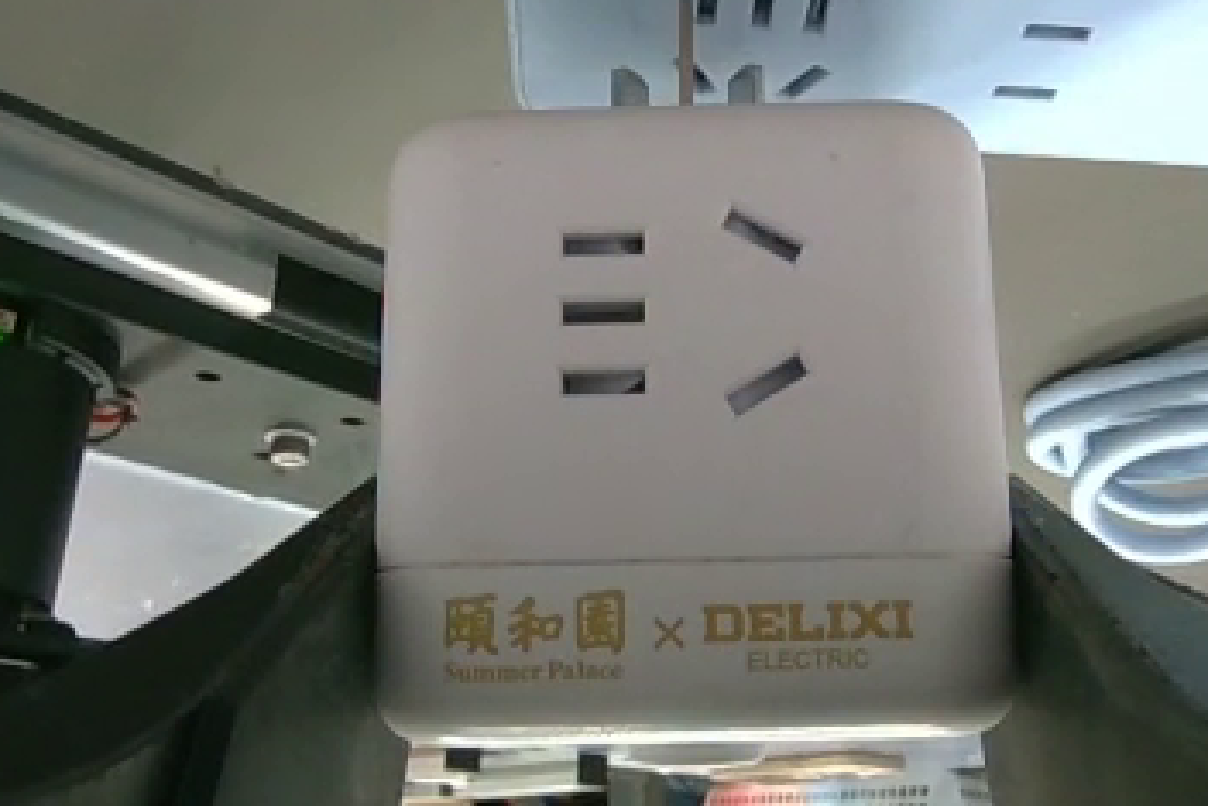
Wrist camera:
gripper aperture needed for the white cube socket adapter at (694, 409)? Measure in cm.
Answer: Approximately 6 centimetres
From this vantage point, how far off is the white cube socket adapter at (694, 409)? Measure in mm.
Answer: Approximately 118 millimetres
